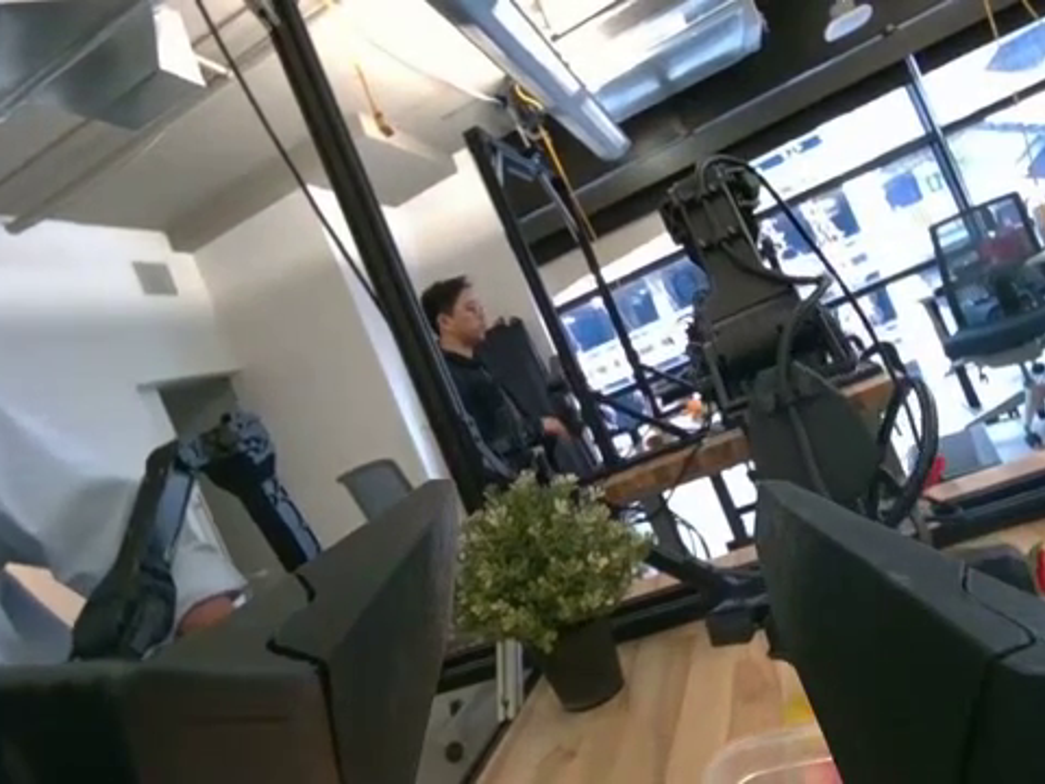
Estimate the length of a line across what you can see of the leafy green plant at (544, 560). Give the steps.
Actual size: about 15.2 cm
Endpoints: (506, 637), (581, 487)
Size in the image = sqrt((581 - 506)^2 + (637 - 487)^2) = 168 px
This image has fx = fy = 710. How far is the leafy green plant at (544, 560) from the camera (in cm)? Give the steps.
Depth = focal length * actual size / size in the image = 710 * 15.2 / 168 = 64.2 cm
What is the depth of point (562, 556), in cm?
62.7
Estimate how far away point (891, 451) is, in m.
0.378
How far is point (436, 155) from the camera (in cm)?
427.4
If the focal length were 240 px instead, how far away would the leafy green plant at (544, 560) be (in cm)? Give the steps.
Depth = focal length * actual size / size in the image = 240 * 15.2 / 168 = 21.7 cm
